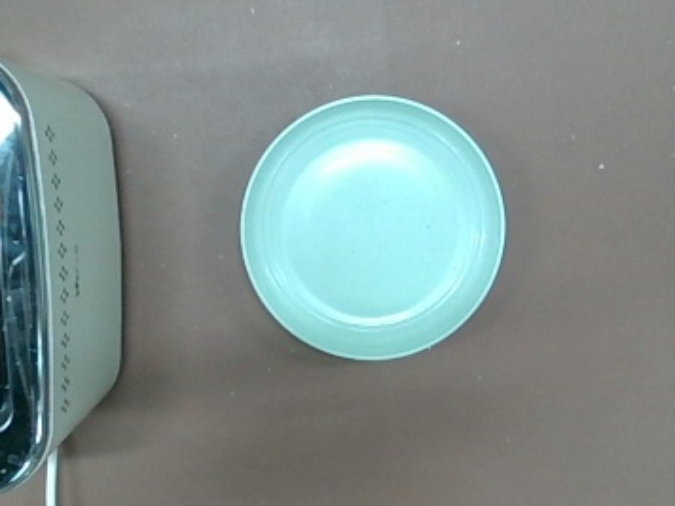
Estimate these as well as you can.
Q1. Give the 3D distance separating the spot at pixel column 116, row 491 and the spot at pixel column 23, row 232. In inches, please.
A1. 11.3 in

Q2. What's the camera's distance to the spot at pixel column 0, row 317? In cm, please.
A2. 39.5 cm

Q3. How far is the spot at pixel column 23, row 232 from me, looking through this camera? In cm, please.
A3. 39.2 cm

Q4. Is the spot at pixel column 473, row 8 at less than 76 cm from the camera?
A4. yes

